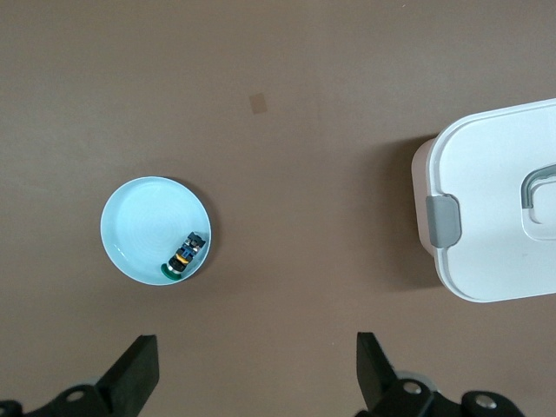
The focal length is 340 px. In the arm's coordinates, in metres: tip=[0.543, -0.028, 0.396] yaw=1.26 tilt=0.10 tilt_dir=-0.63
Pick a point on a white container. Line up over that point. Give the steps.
White container: at (485, 175)
Going straight down, the gripper lands at: (281, 206)
Gap right in the image ≈ 0.245 m
Gap up in the image ≈ 0.057 m
Image right, in the arm's axes = (cos(yaw), sin(yaw)) = (cos(1.26), sin(1.26)) = (0.306, 0.952)
Image up, in the arm's axes = (-sin(yaw), cos(yaw)) = (-0.952, 0.306)
Move = gap right × image right + gap up × image up = 0.245 × (0.306, 0.952) + 0.057 × (-0.952, 0.306) = (0.021, 0.251) m
New position = tip + move = (0.543, -0.028) + (0.021, 0.251) = (0.564, 0.223) m
Length of the move = √(0.021² + 0.251²) = 0.252 m
Already lined up (within 0.02 m)? 0.252 ≥ 0.02, so no
